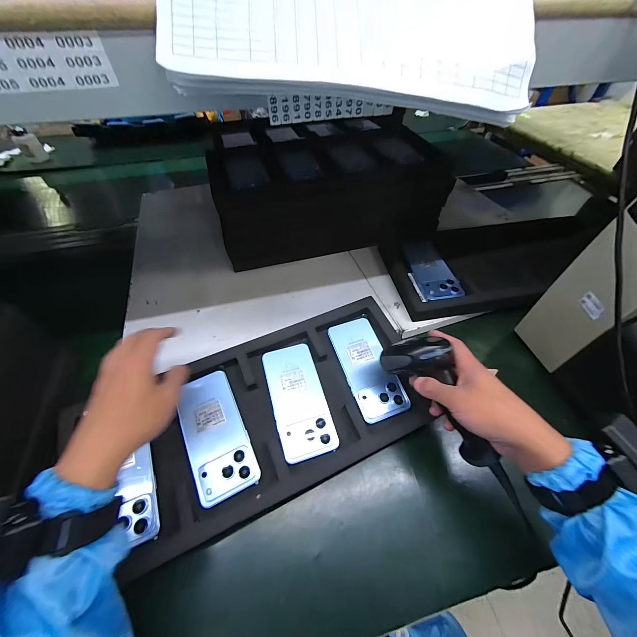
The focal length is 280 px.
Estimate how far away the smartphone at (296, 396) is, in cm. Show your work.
Opposite edges: (280, 348), (313, 458)
Actual size across the view ≈ 16.4 cm
Size in pixels = √((313 − 280)² + (458 − 348)²) = 115 px
Depth = focal length × actual size ÷ size in pixels = 280 × 16.4 ÷ 115 = 39.9 cm
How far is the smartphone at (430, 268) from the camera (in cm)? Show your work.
Opposite edges: (415, 243), (444, 299)
Actual size across the view ≈ 12.9 cm
Size in pixels = √((444 − 415)² + (299 − 243)²) = 63 px
Depth = focal length × actual size ÷ size in pixels = 280 × 12.9 ÷ 63 = 57.3 cm
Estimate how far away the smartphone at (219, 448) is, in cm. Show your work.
Opposite edges: (192, 380), (232, 496)
Actual size across the view ≈ 16.0 cm
Size in pixels = √((232 − 192)² + (496 − 380)²) = 123 px
Depth = focal length × actual size ÷ size in pixels = 280 × 16.0 ÷ 123 = 36.4 cm
